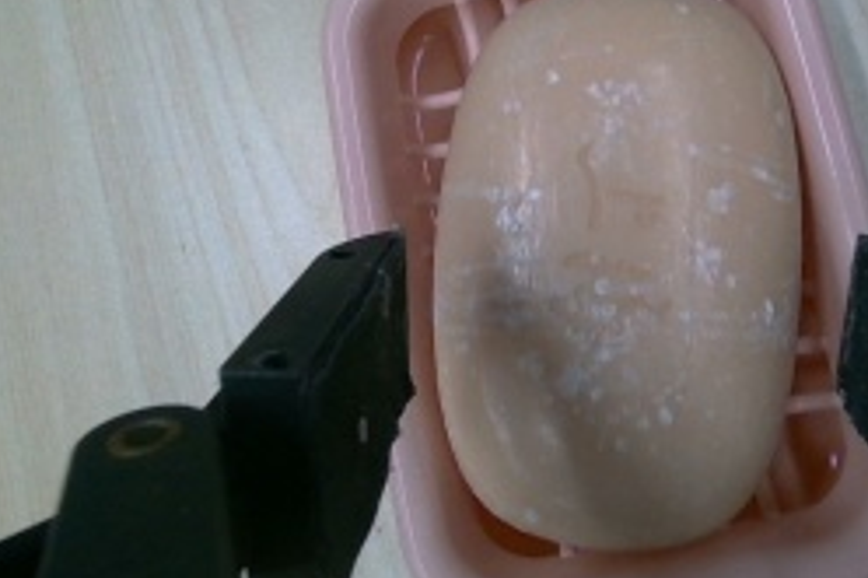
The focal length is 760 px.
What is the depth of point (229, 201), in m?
0.167
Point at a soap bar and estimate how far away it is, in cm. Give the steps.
Location: (617, 236)
Edge pixels: (435, 264), (799, 264)
Apparent size = 799 - 435 = 364 px
True size ≈ 5.5 cm
Depth = focal length * true size / apparent size = 760 * 5.5 / 364 = 11.5 cm
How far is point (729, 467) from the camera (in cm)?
10.9
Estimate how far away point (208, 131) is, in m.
0.169
